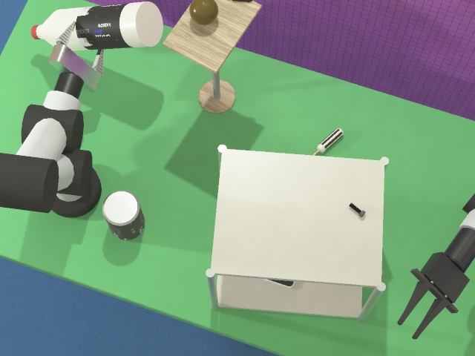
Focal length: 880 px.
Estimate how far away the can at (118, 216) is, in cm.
173.6
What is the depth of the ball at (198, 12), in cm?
160.3
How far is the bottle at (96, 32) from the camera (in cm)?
180.2
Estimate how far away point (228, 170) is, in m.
1.566
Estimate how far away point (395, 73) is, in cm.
218.5
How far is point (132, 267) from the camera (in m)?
1.791
